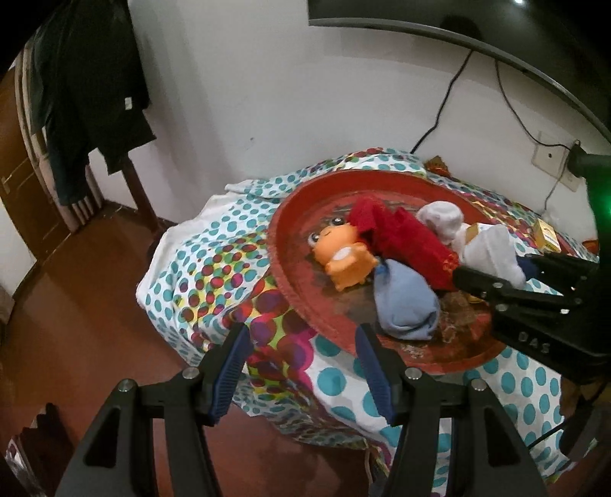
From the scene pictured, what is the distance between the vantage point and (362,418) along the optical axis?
6.11 inches

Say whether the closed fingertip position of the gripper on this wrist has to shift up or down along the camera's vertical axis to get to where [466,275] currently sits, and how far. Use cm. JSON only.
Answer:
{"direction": "up", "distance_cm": 2.7}

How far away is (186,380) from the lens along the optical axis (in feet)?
0.222

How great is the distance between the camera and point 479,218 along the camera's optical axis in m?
0.281

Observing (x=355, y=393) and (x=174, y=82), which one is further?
(x=174, y=82)

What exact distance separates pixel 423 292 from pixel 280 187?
514 millimetres

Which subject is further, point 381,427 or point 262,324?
point 262,324

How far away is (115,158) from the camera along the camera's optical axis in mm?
467

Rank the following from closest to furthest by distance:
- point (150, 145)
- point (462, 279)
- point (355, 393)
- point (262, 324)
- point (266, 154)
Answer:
point (462, 279)
point (355, 393)
point (262, 324)
point (266, 154)
point (150, 145)

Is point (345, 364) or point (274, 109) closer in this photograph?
point (345, 364)

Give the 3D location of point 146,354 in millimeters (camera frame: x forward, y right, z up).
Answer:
(813, -682, -397)

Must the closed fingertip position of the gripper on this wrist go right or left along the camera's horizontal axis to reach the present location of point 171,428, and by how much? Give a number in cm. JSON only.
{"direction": "left", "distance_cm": 3.6}

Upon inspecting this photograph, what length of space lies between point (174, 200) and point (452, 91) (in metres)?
1.213

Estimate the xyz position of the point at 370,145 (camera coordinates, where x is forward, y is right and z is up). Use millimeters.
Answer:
(489, 164, 283)

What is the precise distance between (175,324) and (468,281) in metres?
0.440

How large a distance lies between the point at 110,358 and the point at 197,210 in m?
0.864

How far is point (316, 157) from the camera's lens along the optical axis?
0.579m

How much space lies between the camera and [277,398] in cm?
28.4

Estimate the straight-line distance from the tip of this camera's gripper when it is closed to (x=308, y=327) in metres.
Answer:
0.085

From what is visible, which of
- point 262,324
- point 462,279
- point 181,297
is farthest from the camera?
point 181,297

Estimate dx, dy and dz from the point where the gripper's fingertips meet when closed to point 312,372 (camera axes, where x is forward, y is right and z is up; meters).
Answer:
(0.054, 0.009, -0.057)

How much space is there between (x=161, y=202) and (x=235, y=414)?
3.710 feet

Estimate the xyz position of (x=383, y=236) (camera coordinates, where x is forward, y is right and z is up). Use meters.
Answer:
(0.222, 0.082, 0.027)

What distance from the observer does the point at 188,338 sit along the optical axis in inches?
14.48

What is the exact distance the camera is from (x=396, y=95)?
0.373 meters

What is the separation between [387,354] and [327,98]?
1.834 ft

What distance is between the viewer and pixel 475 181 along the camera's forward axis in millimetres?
408
